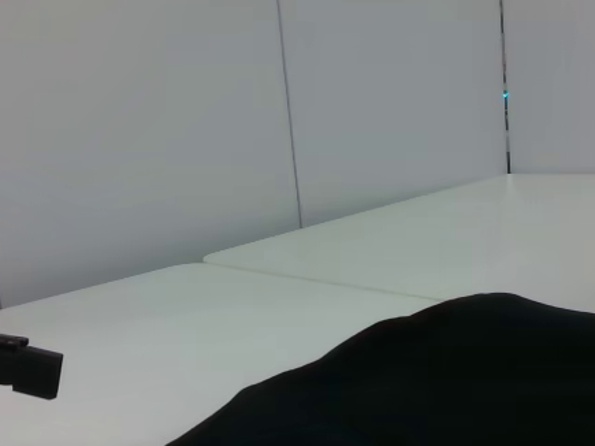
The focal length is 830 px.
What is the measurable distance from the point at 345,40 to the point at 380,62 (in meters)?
0.067

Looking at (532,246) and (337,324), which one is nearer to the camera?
(337,324)

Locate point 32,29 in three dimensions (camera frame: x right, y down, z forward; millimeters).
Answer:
(-265, -193, 820)

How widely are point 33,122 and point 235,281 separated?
0.265 meters

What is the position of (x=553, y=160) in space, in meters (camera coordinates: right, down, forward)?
(0.373, -0.091, 1.235)

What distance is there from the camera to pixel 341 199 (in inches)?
43.55

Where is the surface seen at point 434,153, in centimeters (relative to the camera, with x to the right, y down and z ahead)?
(19.6, -9.9, 119.8)

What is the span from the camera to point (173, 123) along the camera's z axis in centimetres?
93.2

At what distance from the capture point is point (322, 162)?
3.546 feet

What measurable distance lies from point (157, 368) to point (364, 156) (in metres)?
0.628

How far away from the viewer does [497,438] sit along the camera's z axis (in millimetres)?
394

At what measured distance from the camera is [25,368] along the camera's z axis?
0.371 m

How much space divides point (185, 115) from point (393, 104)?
1.086 ft

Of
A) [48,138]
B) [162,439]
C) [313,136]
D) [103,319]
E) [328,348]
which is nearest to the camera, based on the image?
[162,439]

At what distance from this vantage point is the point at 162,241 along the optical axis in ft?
3.071

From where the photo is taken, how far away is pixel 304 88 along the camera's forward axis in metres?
1.052

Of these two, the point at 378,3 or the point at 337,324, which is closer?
the point at 337,324

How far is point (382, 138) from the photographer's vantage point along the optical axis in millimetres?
1138

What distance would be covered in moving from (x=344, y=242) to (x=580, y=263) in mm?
271

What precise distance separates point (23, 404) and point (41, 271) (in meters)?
0.357

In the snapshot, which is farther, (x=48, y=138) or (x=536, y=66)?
(x=536, y=66)

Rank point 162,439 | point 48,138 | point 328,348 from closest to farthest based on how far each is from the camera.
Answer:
point 162,439, point 328,348, point 48,138

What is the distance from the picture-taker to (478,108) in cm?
124.0
